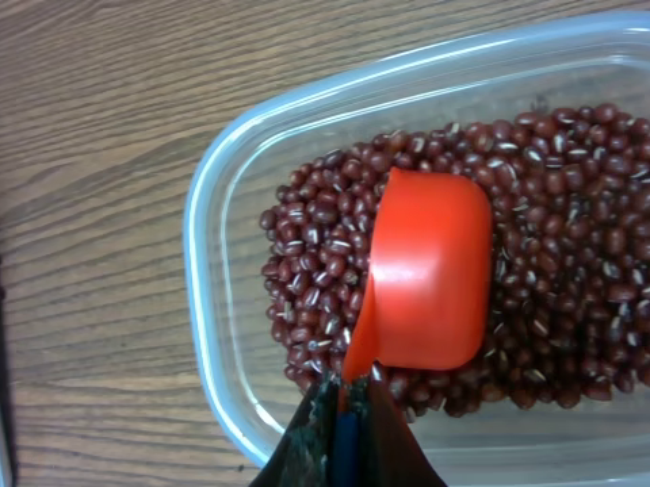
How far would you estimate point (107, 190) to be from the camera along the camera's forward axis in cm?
24.3

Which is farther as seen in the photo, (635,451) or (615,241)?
(635,451)

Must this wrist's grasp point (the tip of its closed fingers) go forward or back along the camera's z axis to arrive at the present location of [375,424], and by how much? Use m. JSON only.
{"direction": "back", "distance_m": 0.023}

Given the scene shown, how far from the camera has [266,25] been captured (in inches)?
8.42

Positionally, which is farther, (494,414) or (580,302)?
(494,414)

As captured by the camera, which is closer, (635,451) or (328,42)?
(635,451)

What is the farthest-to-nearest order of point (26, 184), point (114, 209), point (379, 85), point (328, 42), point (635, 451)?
point (26, 184), point (114, 209), point (328, 42), point (635, 451), point (379, 85)

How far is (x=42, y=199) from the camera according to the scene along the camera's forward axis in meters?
0.258

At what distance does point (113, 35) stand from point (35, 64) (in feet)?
0.181

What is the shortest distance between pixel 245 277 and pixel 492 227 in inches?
4.76

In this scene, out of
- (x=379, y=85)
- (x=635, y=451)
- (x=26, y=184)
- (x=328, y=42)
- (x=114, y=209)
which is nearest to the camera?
(x=379, y=85)

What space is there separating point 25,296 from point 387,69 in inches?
9.72

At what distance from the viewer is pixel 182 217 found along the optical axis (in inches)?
8.93

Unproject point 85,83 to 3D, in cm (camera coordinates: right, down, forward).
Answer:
(-13.1, -8.8, 25.0)

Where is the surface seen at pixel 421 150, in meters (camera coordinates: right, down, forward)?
(0.033, -0.032, 0.148)

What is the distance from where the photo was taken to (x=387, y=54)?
19.3 cm

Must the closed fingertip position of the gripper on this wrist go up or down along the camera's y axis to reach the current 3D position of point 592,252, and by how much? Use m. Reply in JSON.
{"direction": "up", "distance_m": 0.032}

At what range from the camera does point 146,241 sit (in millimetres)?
234

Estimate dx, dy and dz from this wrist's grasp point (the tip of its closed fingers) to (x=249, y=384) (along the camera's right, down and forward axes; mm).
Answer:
(-42, 32, 116)

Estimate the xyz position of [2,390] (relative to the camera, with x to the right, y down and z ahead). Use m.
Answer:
(-0.183, 0.084, 0.265)

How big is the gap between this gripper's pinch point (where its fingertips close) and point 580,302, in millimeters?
79

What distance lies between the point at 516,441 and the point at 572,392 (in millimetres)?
49

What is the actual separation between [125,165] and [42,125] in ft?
0.209

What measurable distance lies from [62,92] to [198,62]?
88mm

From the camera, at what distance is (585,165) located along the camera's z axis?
0.129m

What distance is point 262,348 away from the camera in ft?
0.683

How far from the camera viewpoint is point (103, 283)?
243mm
